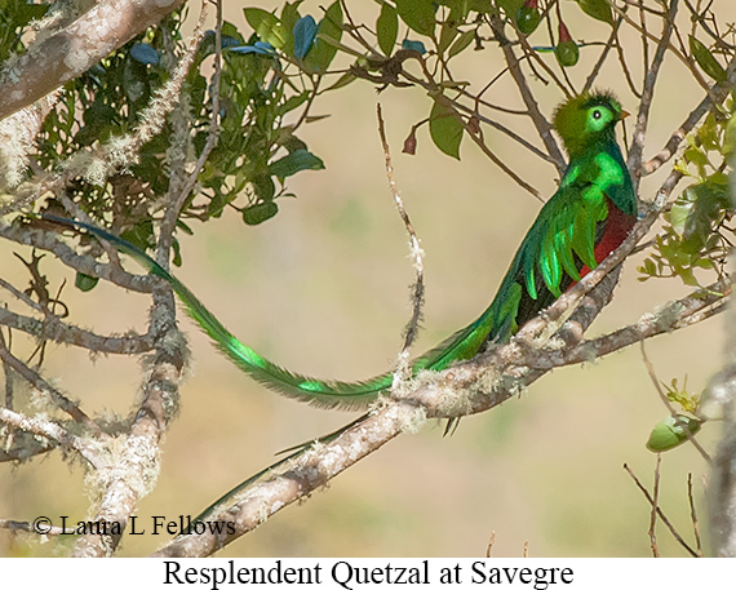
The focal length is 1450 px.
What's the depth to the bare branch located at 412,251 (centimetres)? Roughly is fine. Roughly 145 cm
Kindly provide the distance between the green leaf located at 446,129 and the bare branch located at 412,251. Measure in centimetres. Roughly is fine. Roughly 37 cm
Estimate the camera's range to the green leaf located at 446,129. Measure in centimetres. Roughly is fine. Roughly 178 cm
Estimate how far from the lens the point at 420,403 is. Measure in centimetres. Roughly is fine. Roughly 145 cm
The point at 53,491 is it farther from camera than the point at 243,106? Yes
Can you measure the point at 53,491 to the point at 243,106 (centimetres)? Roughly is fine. Roughly 99 cm
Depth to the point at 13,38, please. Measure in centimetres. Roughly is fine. Roughly 156 cm
